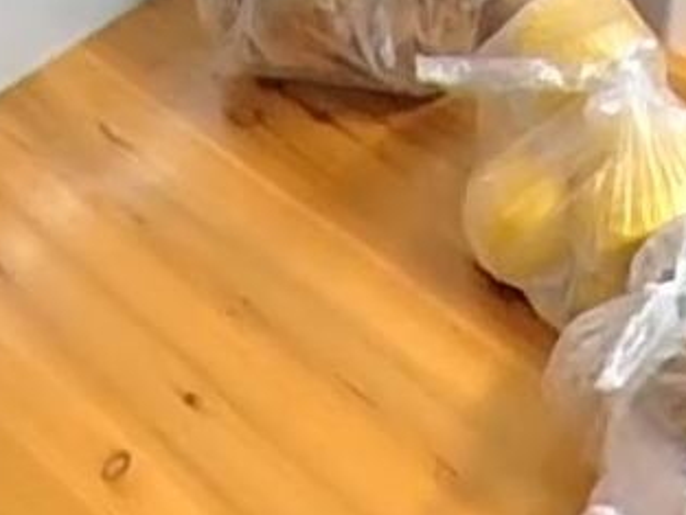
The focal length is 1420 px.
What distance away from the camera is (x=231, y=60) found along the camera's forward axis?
39.56 inches

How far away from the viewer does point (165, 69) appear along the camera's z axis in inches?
41.75

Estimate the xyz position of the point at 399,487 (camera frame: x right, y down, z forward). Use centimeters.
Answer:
(3.3, 13.1, 82.0)

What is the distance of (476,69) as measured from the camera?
2.681ft

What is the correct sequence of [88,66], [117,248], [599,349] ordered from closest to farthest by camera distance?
[599,349] → [117,248] → [88,66]

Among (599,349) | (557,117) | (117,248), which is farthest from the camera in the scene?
(117,248)

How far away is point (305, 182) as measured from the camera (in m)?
0.982

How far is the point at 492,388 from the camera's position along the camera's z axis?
842 mm

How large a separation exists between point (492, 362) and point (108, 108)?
35.9 cm

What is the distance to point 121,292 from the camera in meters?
0.919

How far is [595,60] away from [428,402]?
22.4 centimetres

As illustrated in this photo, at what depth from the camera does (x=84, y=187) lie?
3.242 feet

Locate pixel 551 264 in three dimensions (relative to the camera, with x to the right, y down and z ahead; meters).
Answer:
(0.122, 0.004, 0.830)

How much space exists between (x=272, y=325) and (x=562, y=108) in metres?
0.229

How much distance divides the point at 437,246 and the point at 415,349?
8.8 cm

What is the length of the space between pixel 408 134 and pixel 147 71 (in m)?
0.211

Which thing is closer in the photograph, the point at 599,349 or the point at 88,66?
the point at 599,349

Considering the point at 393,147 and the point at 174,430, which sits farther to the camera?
the point at 393,147

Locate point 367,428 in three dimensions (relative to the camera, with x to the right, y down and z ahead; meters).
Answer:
(0.014, 0.101, 0.850)

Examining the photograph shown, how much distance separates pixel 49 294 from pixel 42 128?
149mm

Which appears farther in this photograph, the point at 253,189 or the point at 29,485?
the point at 253,189

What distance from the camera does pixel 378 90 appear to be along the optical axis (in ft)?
3.280

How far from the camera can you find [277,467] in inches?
32.99
